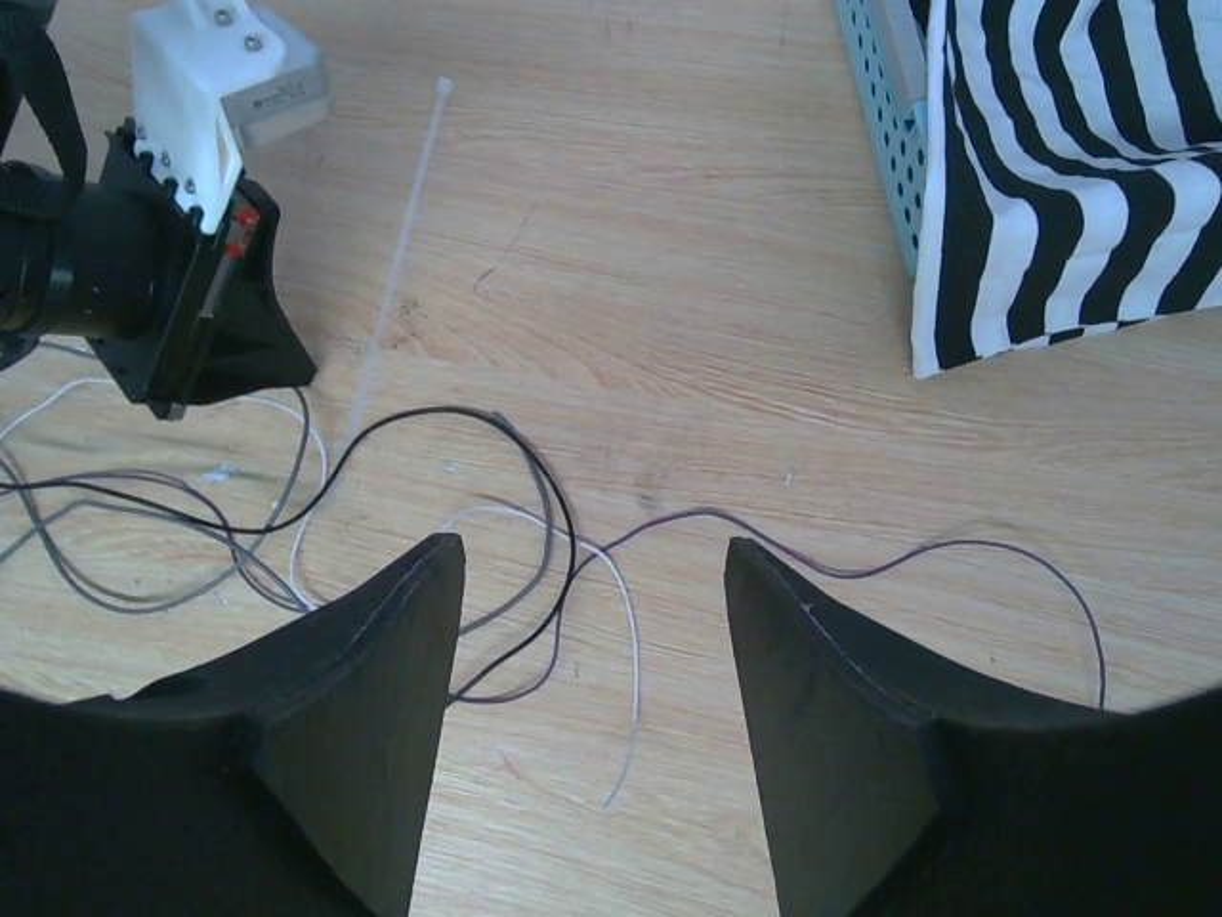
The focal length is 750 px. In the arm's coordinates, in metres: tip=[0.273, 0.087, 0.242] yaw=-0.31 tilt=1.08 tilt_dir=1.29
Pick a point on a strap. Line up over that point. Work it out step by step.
Strap: at (31, 62)
Where the gripper would land: (630, 592)
Error right in the picture ≈ -0.161 m
Error up in the picture ≈ 0.143 m
Picture right, in the arm's axes = (cos(yaw), sin(yaw)) = (cos(-0.31), sin(-0.31)) = (0.952, -0.305)
Picture up, in the arm's axes = (-sin(yaw), cos(yaw)) = (0.305, 0.952)
Move = error right × picture right + error up × picture up = -0.161 × (0.952, -0.305) + 0.143 × (0.305, 0.952) = (-0.110, 0.185) m
New position = tip + move = (0.273, 0.087) + (-0.110, 0.185) = (0.163, 0.272) m
Distance to move = √((-0.110)² + 0.185²) = 0.215 m
Already lined up (within 0.02 m)? 0.215 ≥ 0.02, so no
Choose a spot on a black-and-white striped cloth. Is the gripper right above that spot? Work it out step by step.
Black-and-white striped cloth: at (1072, 218)
Where the gripper would land: (630, 592)
Error right in the picture ≈ 0.192 m
Error up in the picture ≈ 0.153 m
Picture right, in the arm's axes = (cos(yaw), sin(yaw)) = (cos(-0.31), sin(-0.31)) = (0.952, -0.305)
Picture up, in the arm's axes = (-sin(yaw), cos(yaw)) = (0.305, 0.952)
Move = error right × picture right + error up × picture up = 0.192 × (0.952, -0.305) + 0.153 × (0.305, 0.952) = (0.229, 0.087) m
New position = tip + move = (0.273, 0.087) + (0.229, 0.087) = (0.502, 0.174) m
Distance to move = √(0.229² + 0.087²) = 0.245 m
Lined up (within 0.02 m)? 0.245 ≥ 0.02, so no
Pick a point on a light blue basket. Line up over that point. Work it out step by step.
Light blue basket: at (898, 132)
Where the gripper would land: (630, 592)
Error right in the picture ≈ 0.138 m
Error up in the picture ≈ 0.225 m
Picture right, in the arm's axes = (cos(yaw), sin(yaw)) = (cos(-0.31), sin(-0.31)) = (0.952, -0.305)
Picture up, in the arm's axes = (-sin(yaw), cos(yaw)) = (0.305, 0.952)
Move = error right × picture right + error up × picture up = 0.138 × (0.952, -0.305) + 0.225 × (0.305, 0.952) = (0.200, 0.172) m
New position = tip + move = (0.273, 0.087) + (0.200, 0.172) = (0.473, 0.259) m
Distance to move = √(0.200² + 0.172²) = 0.264 m
Already lined up (within 0.02 m)? 0.264 ≥ 0.02, so no
